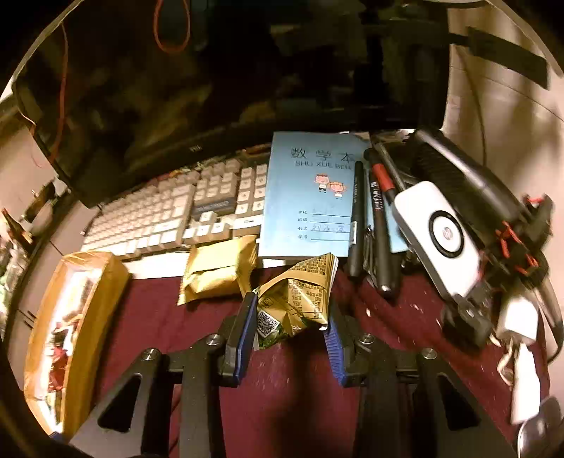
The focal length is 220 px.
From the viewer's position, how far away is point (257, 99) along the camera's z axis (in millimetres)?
218

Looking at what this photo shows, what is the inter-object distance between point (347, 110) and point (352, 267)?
197 mm

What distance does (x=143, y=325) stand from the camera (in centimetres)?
18.1

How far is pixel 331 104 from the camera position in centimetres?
22.1

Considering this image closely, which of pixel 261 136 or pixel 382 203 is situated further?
pixel 261 136

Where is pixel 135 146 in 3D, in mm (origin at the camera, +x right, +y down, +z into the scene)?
(-235, -147, 252)

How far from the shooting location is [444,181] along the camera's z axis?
143mm

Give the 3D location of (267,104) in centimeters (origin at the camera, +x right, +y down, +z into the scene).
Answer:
(-2.4, -16.6, 22.4)

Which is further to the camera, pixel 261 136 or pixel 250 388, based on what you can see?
pixel 261 136

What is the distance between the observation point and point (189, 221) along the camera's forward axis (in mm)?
235

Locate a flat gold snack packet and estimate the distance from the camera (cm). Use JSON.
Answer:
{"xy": [219, 271], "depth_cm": 16.9}

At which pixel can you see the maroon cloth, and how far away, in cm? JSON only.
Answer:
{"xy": [289, 395], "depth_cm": 12.2}

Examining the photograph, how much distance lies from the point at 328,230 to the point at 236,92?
0.193 m

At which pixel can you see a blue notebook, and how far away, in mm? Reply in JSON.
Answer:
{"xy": [307, 197], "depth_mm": 199}

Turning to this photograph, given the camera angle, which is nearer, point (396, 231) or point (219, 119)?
point (396, 231)

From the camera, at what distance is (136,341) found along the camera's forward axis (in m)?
0.169

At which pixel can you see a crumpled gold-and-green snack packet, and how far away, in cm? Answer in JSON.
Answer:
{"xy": [300, 296], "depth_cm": 10.6}

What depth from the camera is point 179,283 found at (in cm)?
20.9

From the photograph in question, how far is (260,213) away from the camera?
0.214m

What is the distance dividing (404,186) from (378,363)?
6.67 inches

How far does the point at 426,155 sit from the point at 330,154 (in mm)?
112
